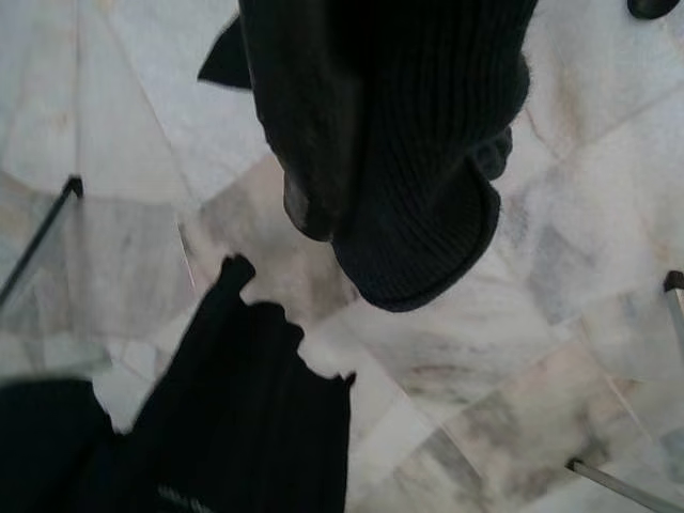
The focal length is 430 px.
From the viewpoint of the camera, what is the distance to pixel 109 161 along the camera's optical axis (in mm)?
767

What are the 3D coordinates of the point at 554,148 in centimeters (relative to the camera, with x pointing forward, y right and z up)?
(66.9, 32.8, 17.4)

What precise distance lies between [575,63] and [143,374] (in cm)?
102.1

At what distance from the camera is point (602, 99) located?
633 millimetres

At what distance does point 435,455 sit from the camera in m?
0.948

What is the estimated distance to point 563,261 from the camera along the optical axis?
0.741 m

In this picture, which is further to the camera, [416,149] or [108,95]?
[108,95]

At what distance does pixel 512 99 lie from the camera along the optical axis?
0.251 ft

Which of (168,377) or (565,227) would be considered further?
(565,227)

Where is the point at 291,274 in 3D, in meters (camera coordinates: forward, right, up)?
(0.813, -0.100, -0.028)

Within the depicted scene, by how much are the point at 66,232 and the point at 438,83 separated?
0.955 metres

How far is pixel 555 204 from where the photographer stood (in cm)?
70.5

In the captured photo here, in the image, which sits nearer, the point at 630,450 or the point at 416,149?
the point at 416,149

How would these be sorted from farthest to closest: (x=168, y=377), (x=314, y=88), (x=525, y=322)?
(x=525, y=322) → (x=168, y=377) → (x=314, y=88)

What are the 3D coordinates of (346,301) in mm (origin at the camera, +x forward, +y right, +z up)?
(823, 5, -81)

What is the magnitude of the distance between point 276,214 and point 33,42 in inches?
18.73

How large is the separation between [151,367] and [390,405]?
0.538 m

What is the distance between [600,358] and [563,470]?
0.292 meters

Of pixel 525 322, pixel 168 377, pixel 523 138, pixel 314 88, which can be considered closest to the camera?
pixel 314 88

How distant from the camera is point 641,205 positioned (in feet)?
2.266

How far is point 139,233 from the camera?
2.695 ft

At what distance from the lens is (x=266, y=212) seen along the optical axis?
769mm

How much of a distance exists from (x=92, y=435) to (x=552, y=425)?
85.7 cm
